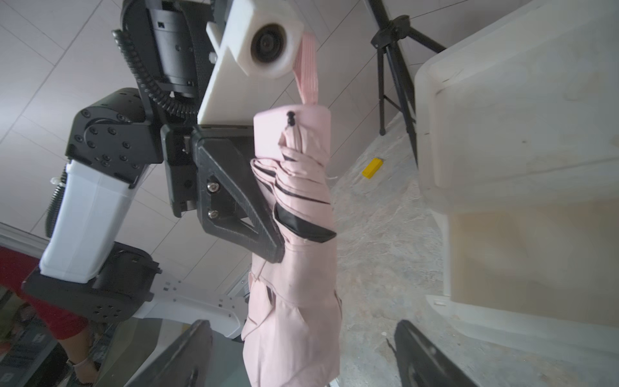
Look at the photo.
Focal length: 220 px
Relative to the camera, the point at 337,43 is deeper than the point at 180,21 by 45 cm.
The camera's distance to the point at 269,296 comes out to 14 cm.
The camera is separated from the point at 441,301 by 19 cm.
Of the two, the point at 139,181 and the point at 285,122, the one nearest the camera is the point at 285,122.
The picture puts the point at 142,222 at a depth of 63 cm.
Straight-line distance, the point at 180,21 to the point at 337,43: 57 cm.
